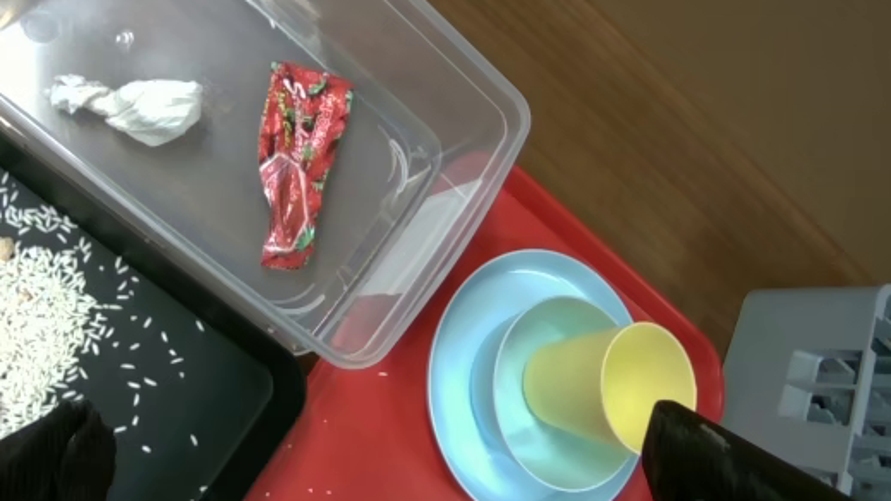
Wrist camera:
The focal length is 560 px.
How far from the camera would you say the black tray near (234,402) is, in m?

0.319 m.

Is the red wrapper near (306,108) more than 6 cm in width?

No.

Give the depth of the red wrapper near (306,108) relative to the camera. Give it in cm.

Somewhere near 36.1 cm.

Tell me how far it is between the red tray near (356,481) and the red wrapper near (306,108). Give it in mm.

I'd say 234 mm.

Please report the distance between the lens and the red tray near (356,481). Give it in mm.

Roughly 336 mm.

